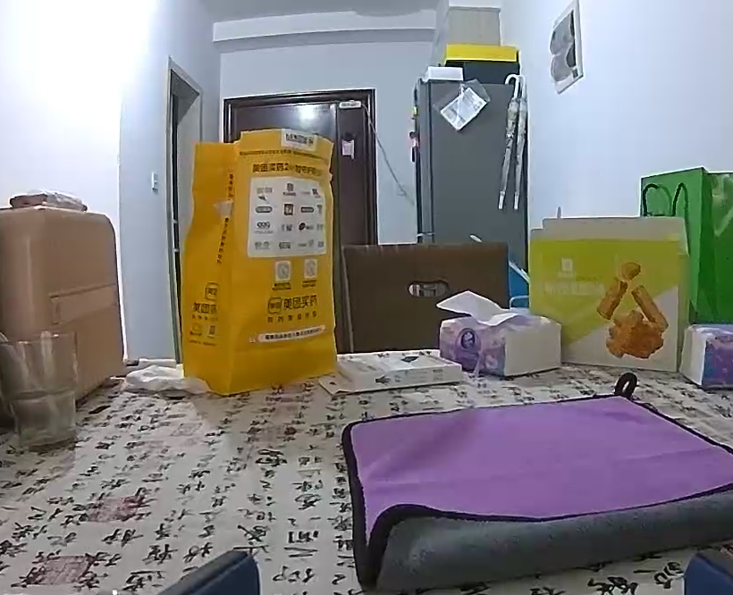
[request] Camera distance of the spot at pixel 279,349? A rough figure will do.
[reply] 807 mm
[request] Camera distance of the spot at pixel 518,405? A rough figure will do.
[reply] 628 mm
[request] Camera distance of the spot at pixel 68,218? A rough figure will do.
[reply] 733 mm
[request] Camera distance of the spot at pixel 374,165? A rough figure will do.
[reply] 5201 mm
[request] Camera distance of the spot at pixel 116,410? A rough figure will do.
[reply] 731 mm
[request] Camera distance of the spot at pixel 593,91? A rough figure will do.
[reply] 2353 mm
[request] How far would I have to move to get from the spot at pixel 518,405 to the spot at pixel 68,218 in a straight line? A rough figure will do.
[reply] 550 mm
